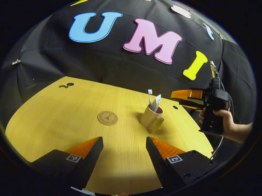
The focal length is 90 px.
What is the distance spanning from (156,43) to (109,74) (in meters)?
0.412

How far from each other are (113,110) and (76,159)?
1.145 feet

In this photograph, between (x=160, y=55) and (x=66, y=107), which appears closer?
(x=66, y=107)

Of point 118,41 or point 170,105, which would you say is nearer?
point 118,41

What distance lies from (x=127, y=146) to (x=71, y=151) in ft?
0.716

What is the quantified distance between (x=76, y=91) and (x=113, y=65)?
31.1 cm

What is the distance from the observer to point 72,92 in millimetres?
414

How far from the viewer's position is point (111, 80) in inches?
24.68

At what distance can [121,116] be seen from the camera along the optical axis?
1.264 ft

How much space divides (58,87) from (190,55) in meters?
0.971

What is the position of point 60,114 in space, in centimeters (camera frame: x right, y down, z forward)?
(-28.0, 7.3, 26.0)

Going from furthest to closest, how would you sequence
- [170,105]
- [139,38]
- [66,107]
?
[170,105] → [139,38] → [66,107]

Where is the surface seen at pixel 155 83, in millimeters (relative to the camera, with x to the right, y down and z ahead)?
(190, -130, 644)

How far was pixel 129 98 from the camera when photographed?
55.6 centimetres

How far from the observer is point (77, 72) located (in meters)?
0.549

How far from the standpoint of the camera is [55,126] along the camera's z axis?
0.667ft

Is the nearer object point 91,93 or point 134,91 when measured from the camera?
point 91,93

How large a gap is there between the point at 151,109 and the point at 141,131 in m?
0.111

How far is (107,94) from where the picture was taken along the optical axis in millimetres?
518

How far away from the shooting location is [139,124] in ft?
1.233

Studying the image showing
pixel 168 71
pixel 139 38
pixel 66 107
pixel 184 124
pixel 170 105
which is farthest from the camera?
pixel 170 105

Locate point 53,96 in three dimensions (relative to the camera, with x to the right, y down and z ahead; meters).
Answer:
(-0.402, -0.011, 0.319)

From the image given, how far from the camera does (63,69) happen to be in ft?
1.643
